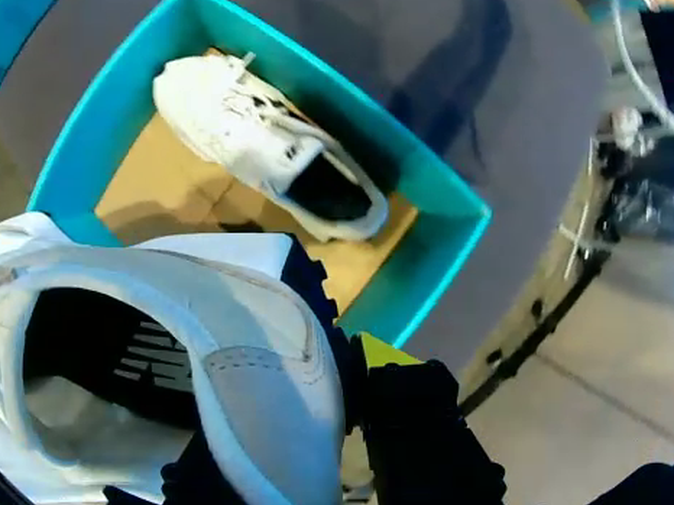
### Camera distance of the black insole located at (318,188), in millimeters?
321 mm

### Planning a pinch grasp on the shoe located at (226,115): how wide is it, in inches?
3.1 in

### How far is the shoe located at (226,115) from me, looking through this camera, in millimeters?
257 mm

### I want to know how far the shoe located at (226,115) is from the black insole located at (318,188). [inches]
4.8 in

